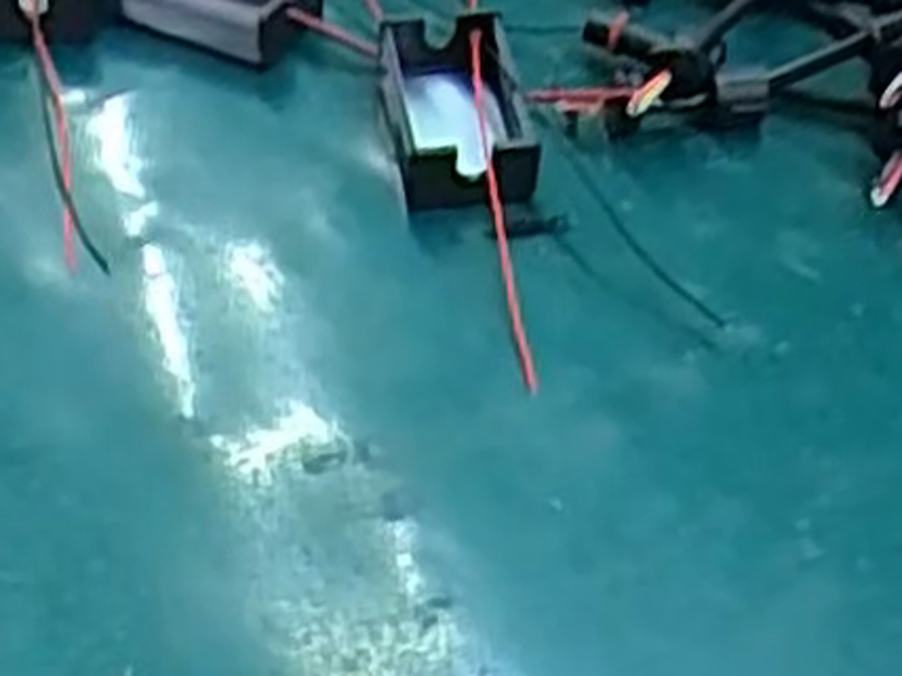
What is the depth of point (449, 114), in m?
0.372
